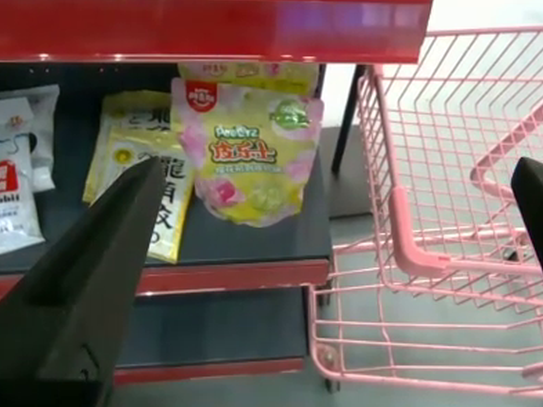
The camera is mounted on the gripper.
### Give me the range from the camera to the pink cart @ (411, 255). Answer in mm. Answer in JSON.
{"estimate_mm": 385}

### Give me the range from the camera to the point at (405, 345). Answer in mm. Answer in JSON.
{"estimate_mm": 988}

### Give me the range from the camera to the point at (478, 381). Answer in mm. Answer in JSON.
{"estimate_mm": 968}

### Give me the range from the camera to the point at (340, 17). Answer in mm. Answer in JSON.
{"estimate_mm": 256}

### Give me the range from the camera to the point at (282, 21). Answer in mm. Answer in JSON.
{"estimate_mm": 254}

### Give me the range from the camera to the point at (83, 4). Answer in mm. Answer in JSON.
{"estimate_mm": 240}

